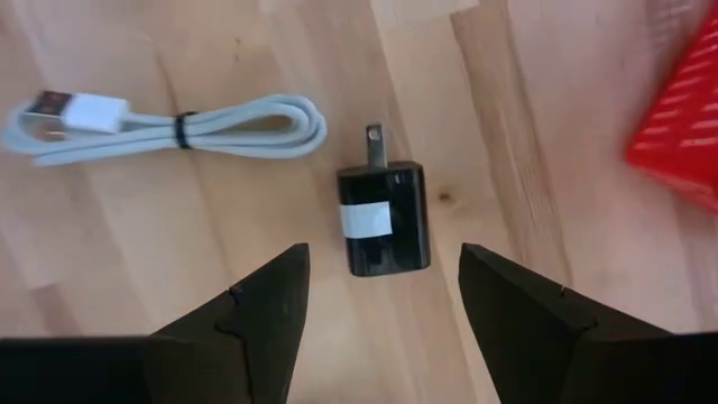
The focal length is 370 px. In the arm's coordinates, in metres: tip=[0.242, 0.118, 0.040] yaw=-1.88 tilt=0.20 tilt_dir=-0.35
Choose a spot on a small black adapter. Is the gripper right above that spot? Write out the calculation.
Small black adapter: pixel (385, 219)
Where the gripper would land: (383, 232)
Offset right in the image ≈ 0.000 m
Offset up in the image ≈ 0.005 m
Image right, in the arm's axes = (cos(yaw), sin(yaw)) = (cos(-1.88), sin(-1.88)) = (-0.304, -0.953)
Image up, in the arm's axes = (-sin(yaw), cos(yaw)) = (0.953, -0.304)
Move = offset right * image right + offset up * image up = 0.000 * (-0.304, -0.953) + 0.005 * (0.953, -0.304) = (0.005, -0.002) m
Target = tip + move = (0.242, 0.118) + (0.005, -0.002) = (0.247, 0.116) m
Distance to move = sqrt(0.005^2 + (-0.002)^2) = 0.005 m
Lined up (within 0.02 m)? 0.005 < 0.02, so yes
